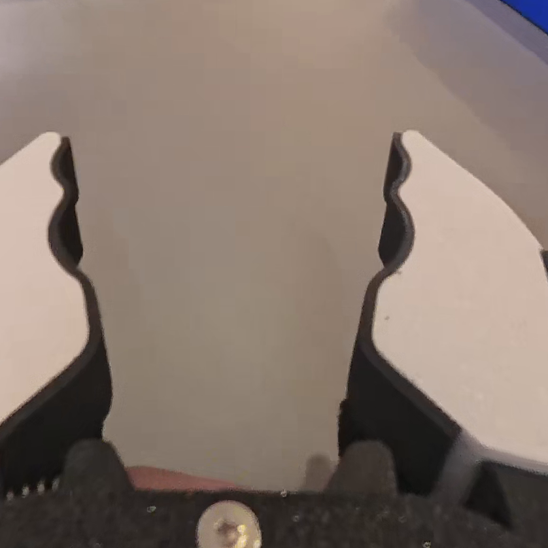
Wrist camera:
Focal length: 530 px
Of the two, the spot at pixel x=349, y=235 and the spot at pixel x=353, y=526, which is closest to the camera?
spot at pixel x=353, y=526
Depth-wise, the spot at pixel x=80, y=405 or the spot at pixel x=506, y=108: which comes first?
spot at pixel x=80, y=405
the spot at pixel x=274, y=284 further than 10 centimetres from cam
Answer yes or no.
yes
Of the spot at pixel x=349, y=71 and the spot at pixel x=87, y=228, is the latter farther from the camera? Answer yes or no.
no
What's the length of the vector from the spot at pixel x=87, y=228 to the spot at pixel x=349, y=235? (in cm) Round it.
12
